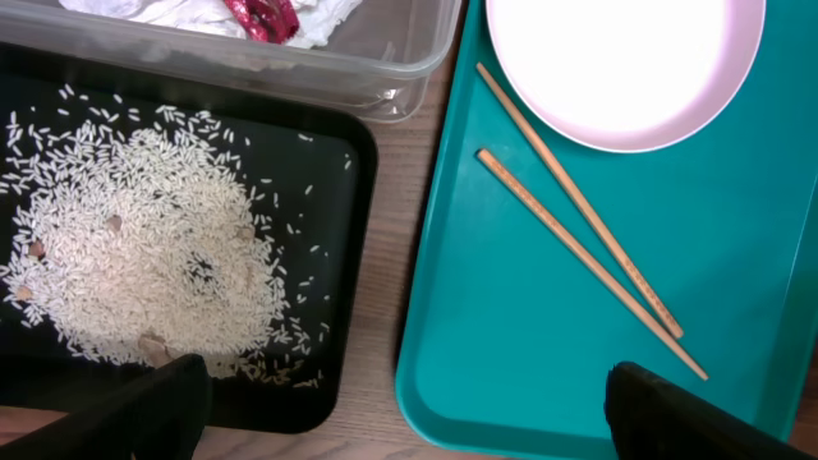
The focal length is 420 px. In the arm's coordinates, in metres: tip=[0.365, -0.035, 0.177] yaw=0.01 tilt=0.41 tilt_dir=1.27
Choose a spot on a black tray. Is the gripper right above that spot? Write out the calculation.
Black tray: pixel (49, 381)
Spot straight below the gripper: (372, 262)
Offset right in the picture ≈ -0.196 m
Offset up in the picture ≈ -0.069 m
Picture right, in the arm's axes = (cos(yaw), sin(yaw)) = (cos(0.01), sin(0.01)) = (1.000, 0.010)
Picture up, in the arm's axes = (-sin(yaw), cos(yaw)) = (-0.010, 1.000)
Move = offset right × picture right + offset up × picture up = -0.196 × (1.000, 0.010) + (-0.069) × (-0.010, 1.000) = (-0.195, -0.071) m
Target = tip + move = (0.365, -0.035) + (-0.195, -0.071) = (0.170, -0.106) m
Length of the move = √((-0.195)² + (-0.071)²) = 0.208 m
Lined up (within 0.02 m)? 0.208 ≥ 0.02, so no
